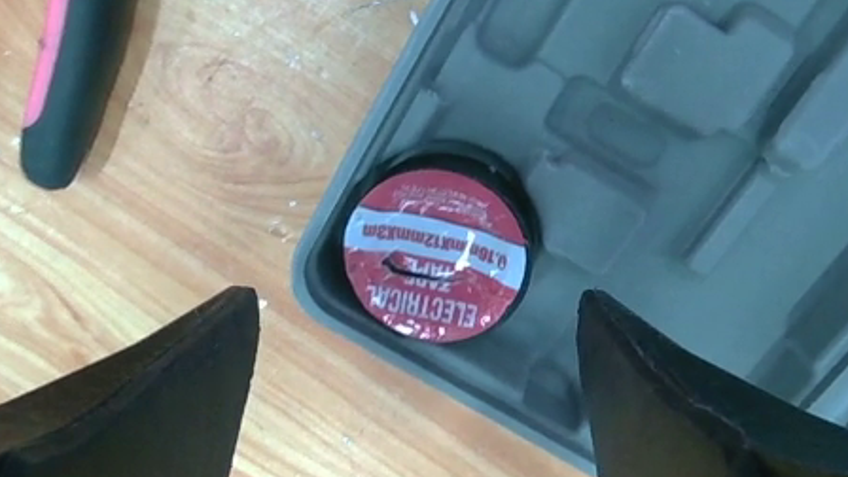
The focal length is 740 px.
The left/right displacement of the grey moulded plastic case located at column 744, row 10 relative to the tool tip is 6.7 cm right.
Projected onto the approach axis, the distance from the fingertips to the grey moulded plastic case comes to 4.6 cm.
